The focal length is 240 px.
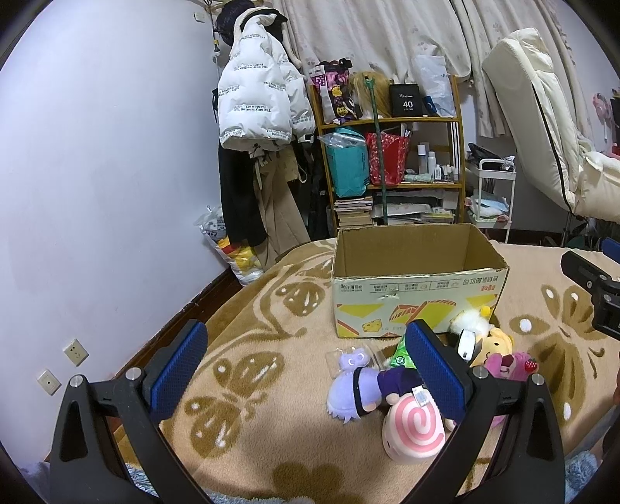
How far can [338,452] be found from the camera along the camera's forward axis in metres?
0.191

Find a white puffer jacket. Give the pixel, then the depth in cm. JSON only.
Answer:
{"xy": [256, 113], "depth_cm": 73.2}

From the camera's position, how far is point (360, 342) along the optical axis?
32.1 cm

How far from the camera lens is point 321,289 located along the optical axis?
1.553 feet

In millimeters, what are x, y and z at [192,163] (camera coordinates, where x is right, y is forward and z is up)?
(-580, 1056, 453)

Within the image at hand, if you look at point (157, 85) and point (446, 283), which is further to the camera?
point (157, 85)

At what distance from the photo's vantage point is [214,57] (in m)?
1.023

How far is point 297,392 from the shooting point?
0.895 feet

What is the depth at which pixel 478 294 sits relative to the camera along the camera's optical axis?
25.5 centimetres

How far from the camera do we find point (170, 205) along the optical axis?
97.7 centimetres

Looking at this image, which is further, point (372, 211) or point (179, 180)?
point (372, 211)

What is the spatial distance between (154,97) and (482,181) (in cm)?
169.2

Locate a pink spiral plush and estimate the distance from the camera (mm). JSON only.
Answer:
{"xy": [413, 428], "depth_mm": 162}

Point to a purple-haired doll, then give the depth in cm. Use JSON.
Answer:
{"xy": [355, 384], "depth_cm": 21.8}

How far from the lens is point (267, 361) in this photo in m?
0.337

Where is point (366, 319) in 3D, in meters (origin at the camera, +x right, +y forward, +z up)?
(0.079, 0.300, -0.087)

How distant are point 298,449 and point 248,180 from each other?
3.360 ft

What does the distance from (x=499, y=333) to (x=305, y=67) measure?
1403 millimetres

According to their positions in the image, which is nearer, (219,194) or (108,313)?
(108,313)

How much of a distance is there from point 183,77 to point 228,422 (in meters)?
1.429

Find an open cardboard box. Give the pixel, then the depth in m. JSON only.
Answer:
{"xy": [419, 306], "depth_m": 0.278}
